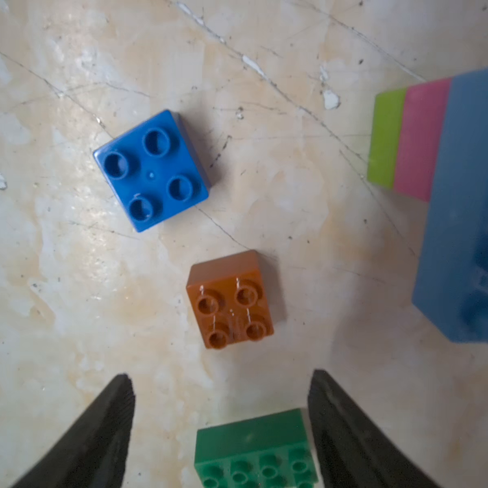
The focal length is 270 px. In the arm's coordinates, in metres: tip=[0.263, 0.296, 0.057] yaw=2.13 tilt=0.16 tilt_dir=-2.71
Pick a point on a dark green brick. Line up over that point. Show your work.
Dark green brick: pixel (255, 451)
Where the gripper would land: (217, 344)
Gap right in the picture: about 0.021 m
Gap up in the picture: about -0.068 m
Picture right, in the arm's axes = (cos(yaw), sin(yaw)) = (cos(2.13), sin(2.13)) = (-0.531, 0.848)
Picture up, in the arm's axes = (-sin(yaw), cos(yaw)) = (-0.848, -0.531)
Move = gap right * picture right + gap up * picture up = 0.021 * (-0.531, 0.848) + (-0.068) * (-0.848, -0.531) = (0.047, 0.054) m
Goal = tip + move = (0.263, 0.296) + (0.047, 0.054) = (0.310, 0.350) m
Distance to move = sqrt(0.047^2 + 0.054^2) = 0.072 m
Lined up to begin with (within 0.02 m)? 0.072 >= 0.02, so no
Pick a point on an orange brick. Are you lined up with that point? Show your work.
Orange brick: pixel (231, 299)
Where the gripper would land: (217, 344)
Gap right in the picture: about 0.006 m
Gap up in the picture: about 0.019 m
Picture right, in the arm's axes = (cos(yaw), sin(yaw)) = (cos(2.13), sin(2.13)) = (-0.531, 0.848)
Picture up, in the arm's axes = (-sin(yaw), cos(yaw)) = (-0.848, -0.531)
Move = gap right * picture right + gap up * picture up = 0.006 * (-0.531, 0.848) + 0.019 * (-0.848, -0.531) = (-0.019, -0.005) m
Goal = tip + move = (0.263, 0.296) + (-0.019, -0.005) = (0.244, 0.291) m
Distance to move = sqrt((-0.019)^2 + (-0.005)^2) = 0.01965 m
Lined up (within 0.02 m)? 0.01965 < 0.02, so yes
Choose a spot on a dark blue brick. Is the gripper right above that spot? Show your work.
Dark blue brick: pixel (151, 172)
Where the gripper would land: (217, 344)
Gap right in the picture: about -0.024 m
Gap up in the picture: about 0.068 m
Picture right, in the arm's axes = (cos(yaw), sin(yaw)) = (cos(2.13), sin(2.13)) = (-0.531, 0.848)
Picture up, in the arm's axes = (-sin(yaw), cos(yaw)) = (-0.848, -0.531)
Move = gap right * picture right + gap up * picture up = -0.024 * (-0.531, 0.848) + 0.068 * (-0.848, -0.531) = (-0.045, -0.056) m
Goal = tip + move = (0.263, 0.296) + (-0.045, -0.056) = (0.218, 0.240) m
Distance to move = sqrt((-0.045)^2 + (-0.056)^2) = 0.072 m
Lined up (within 0.02 m)? 0.072 >= 0.02, so no
